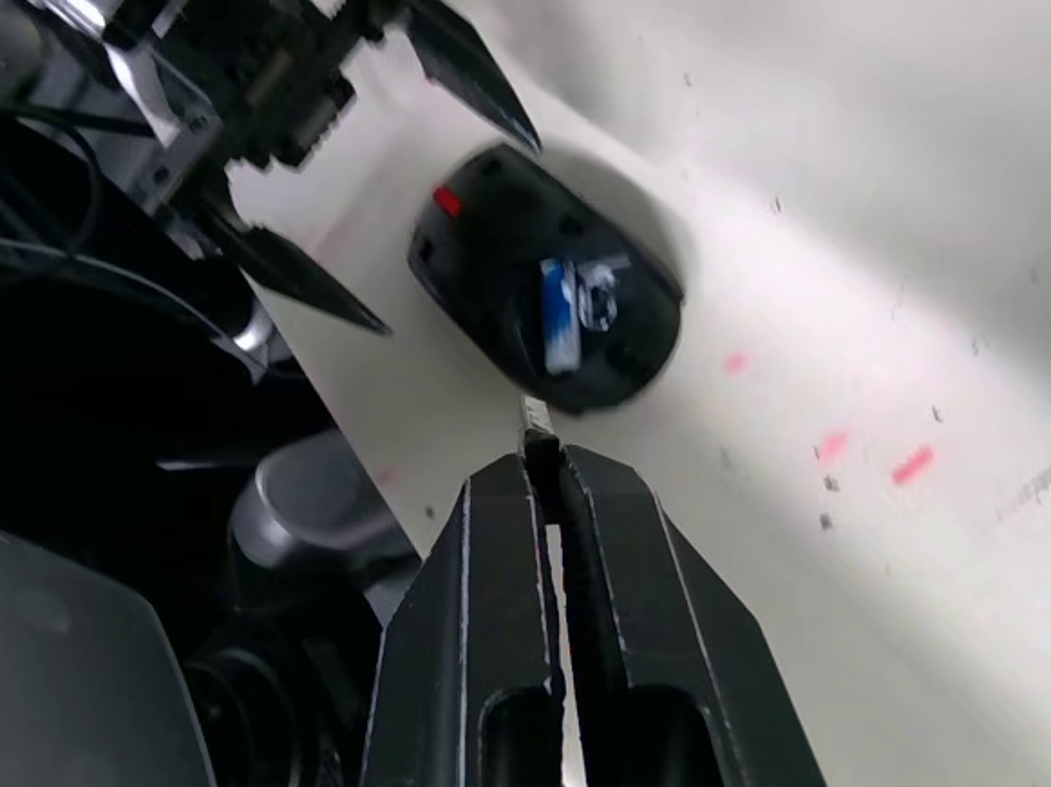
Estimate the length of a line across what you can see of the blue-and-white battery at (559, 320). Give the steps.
Real span: about 3.4 cm
Edges: (556, 260), (563, 371)
Span in pixels = sqrt((563 - 556)^2 + (371 - 260)^2) = 111 px
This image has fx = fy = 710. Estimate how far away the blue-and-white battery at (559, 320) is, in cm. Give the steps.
Depth = focal length * real span / span in pixels = 710 * 3.4 / 111 = 21.7 cm
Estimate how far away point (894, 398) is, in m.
0.185
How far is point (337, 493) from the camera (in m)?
0.459
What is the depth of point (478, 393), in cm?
25.9
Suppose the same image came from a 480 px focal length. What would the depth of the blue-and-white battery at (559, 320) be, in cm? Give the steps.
Depth = focal length * real span / span in pixels = 480 * 3.4 / 111 = 14.7 cm
